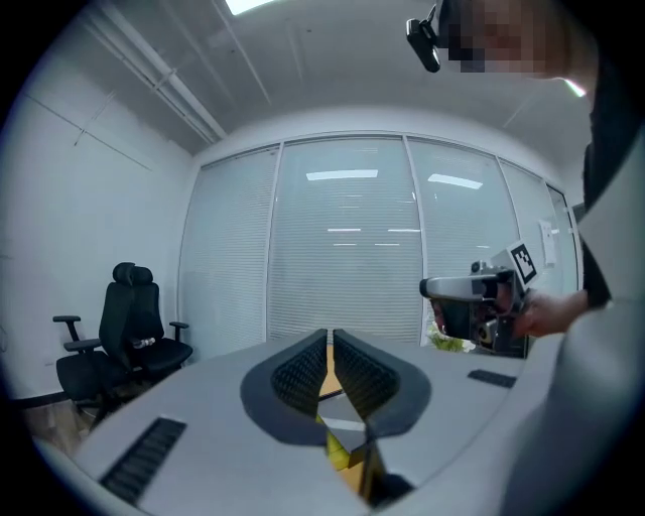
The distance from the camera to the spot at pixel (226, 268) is 111.9 cm.
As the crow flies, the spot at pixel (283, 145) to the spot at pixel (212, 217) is 93.8 cm.
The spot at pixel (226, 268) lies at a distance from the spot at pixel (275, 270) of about 45.6 cm.
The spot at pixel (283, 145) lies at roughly 119.0 cm from the camera.
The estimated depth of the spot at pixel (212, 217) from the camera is 121.0 cm.
